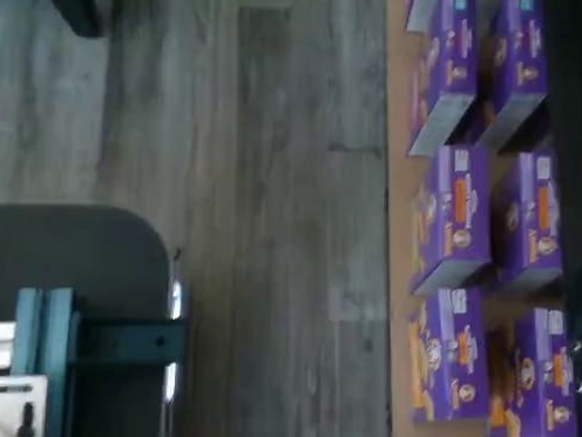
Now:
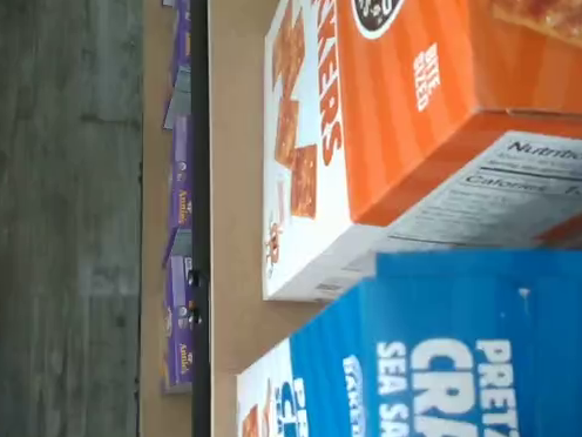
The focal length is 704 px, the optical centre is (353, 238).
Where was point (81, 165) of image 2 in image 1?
[329, 192]
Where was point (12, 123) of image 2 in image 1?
[268, 154]
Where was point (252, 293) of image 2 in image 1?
out of view
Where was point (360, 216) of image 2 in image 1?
out of view
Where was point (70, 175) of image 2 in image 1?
[320, 202]
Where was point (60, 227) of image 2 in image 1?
[312, 252]
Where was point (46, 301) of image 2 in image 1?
[301, 323]
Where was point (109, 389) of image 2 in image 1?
[359, 412]
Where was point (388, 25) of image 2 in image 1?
out of view
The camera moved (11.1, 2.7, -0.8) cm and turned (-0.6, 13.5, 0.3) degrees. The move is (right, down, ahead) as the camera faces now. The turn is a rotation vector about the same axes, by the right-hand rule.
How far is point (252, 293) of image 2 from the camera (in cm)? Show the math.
In image 1: out of view, so can't triangulate
Depth by eye ≈ 33.0 cm
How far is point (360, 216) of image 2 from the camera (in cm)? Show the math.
In image 1: out of view, so can't triangulate
Depth by eye ≈ 20.7 cm
